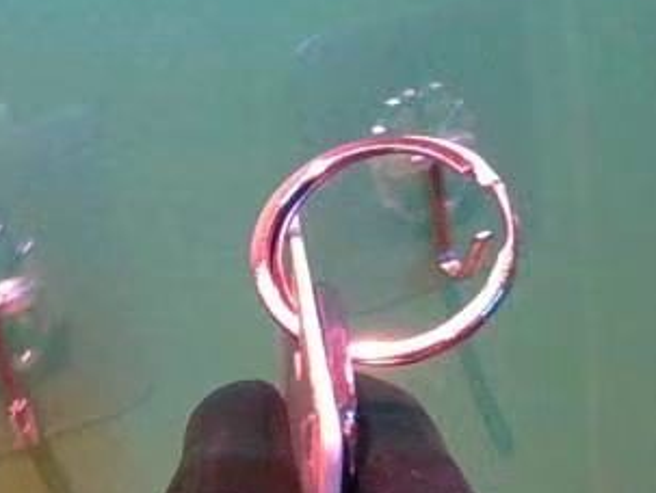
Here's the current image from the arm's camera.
Operator: Estimate the distance between the camera and the surface at 507,459. Use cm. No need to be exact.
Robot: 20 cm
Operator: What's the depth to the surface at 416,221 in cm? No need to be exact.
Robot: 18 cm
Operator: Which lies at the greater depth: the surface at 589,169 or the surface at 397,59?
Robot: the surface at 589,169
Operator: What's nearer the camera in this picture, the surface at 27,52 or the surface at 611,96?
Robot: the surface at 27,52
Operator: How far does the camera sit from the surface at 466,81 in cm? No need to be exact.
Robot: 18 cm
